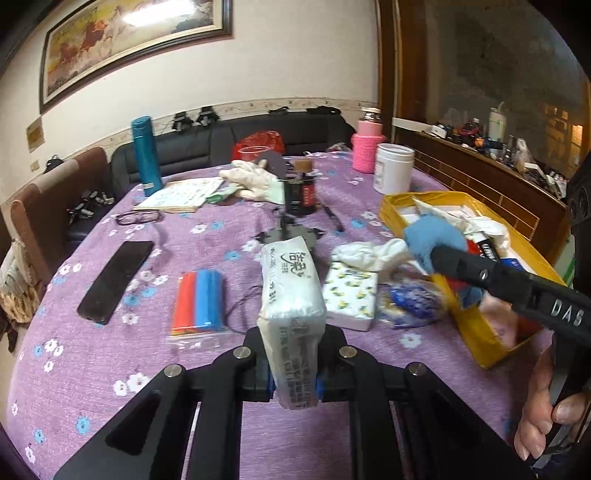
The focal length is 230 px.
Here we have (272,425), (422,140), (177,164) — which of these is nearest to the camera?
(272,425)

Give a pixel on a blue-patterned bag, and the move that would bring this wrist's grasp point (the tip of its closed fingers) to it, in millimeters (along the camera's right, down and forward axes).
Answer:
(412, 301), offset (117, 18, 70)

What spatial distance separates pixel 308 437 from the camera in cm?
12.7

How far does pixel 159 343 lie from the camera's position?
0.19 m

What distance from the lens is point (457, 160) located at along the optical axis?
2.748ft

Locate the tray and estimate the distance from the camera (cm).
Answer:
(477, 334), 16.0 cm

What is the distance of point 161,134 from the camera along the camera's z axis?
4.184 ft

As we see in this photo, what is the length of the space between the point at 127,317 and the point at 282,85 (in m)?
1.78

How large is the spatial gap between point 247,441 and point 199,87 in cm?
186.3

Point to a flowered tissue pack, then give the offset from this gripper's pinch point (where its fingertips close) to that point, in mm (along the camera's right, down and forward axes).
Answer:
(349, 295), offset (53, 11, 83)

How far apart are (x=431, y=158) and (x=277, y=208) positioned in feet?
3.59

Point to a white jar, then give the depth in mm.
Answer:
(393, 167), 425 mm

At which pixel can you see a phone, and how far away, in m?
(115, 275), 0.257 m

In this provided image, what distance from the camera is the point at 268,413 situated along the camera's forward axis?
144 millimetres

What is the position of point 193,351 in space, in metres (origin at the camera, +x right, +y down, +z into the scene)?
(-0.098, 0.100, 0.188)

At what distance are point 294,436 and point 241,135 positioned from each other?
5.070 feet

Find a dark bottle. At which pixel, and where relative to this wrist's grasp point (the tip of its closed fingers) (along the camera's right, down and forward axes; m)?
(301, 194), offset (0.012, -0.124, 0.238)

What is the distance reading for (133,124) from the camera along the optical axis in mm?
409

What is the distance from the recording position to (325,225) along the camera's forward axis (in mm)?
363

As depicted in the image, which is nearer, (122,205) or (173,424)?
(173,424)

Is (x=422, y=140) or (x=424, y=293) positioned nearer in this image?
(x=424, y=293)

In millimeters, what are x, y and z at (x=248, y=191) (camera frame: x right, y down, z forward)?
(-94, -117, 448)

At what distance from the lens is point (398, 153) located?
407 mm
